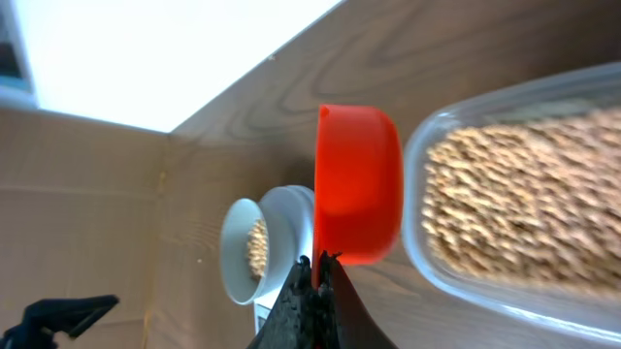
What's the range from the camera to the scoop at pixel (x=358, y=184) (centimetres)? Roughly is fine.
11 cm.
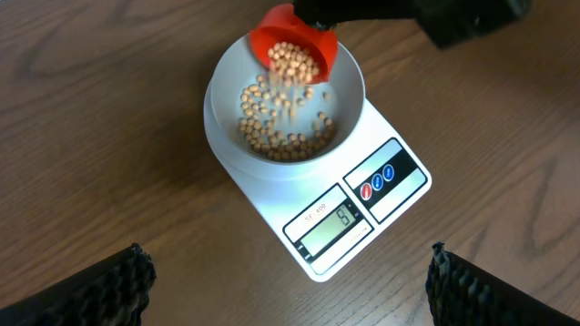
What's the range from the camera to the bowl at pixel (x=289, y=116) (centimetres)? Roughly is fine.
27 cm.
